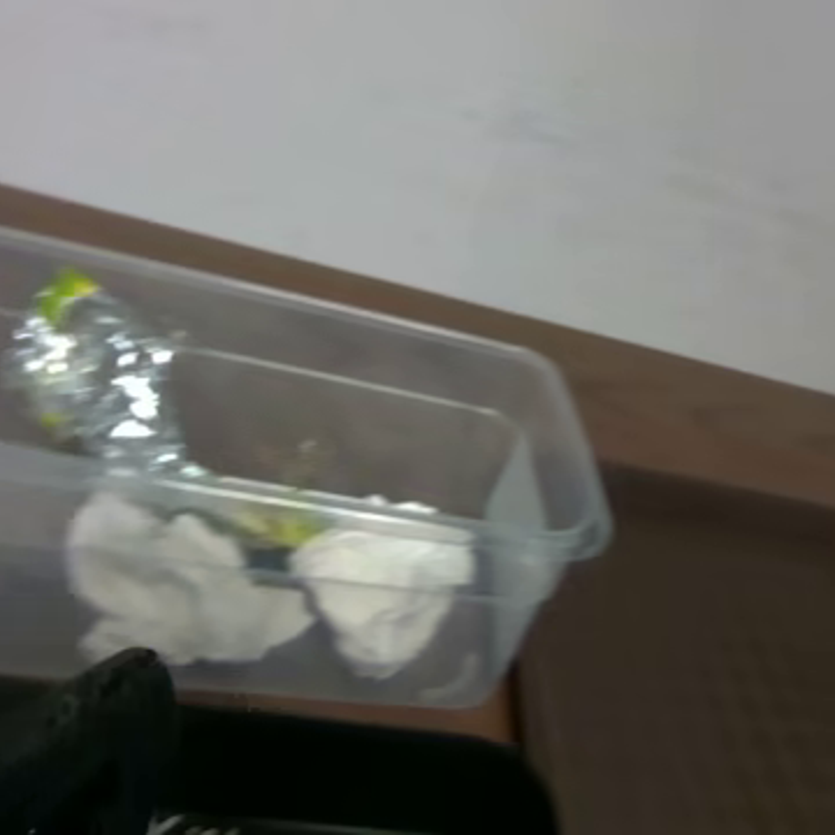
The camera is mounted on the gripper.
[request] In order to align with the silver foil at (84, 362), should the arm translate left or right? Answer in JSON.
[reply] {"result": "left"}
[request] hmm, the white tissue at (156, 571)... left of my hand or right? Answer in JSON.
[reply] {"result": "left"}
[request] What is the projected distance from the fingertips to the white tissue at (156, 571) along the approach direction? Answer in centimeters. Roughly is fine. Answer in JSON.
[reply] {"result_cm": 11}
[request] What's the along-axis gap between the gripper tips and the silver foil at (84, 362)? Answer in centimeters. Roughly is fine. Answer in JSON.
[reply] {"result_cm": 18}
